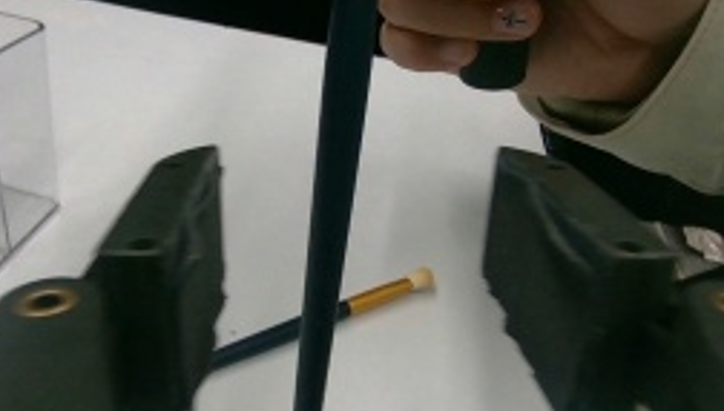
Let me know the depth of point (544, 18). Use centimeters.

I'd estimate 24.8 centimeters.

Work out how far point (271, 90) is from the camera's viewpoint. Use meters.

Roughly 0.425 meters.

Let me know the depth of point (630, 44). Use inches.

Its depth is about 9.5 inches.

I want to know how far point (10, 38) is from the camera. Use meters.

Maybe 0.242 meters.

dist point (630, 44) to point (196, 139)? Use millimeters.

They're about 227 millimeters apart.

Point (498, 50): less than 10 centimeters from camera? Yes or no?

no

